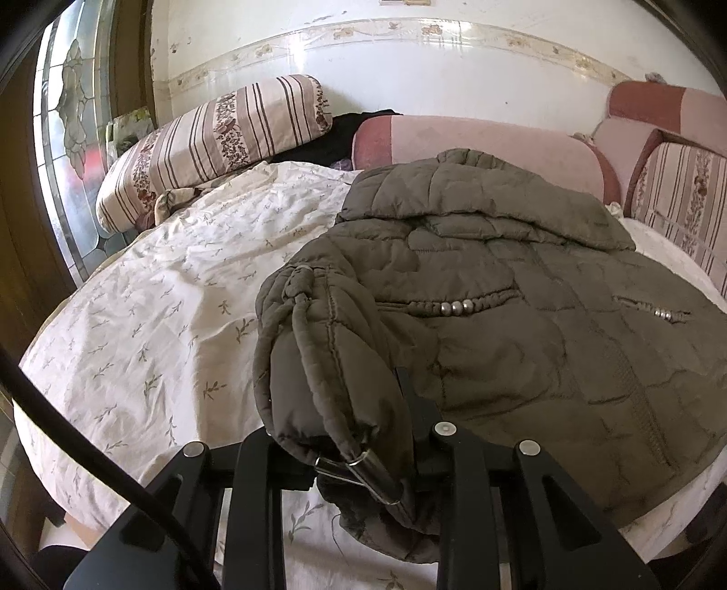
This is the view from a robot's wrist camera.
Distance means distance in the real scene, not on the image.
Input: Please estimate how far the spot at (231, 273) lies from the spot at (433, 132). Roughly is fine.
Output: 591 millimeters
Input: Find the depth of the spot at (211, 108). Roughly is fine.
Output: 598 millimeters
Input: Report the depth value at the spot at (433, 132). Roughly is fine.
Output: 594 millimeters
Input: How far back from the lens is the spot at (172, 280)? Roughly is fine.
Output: 307 millimeters
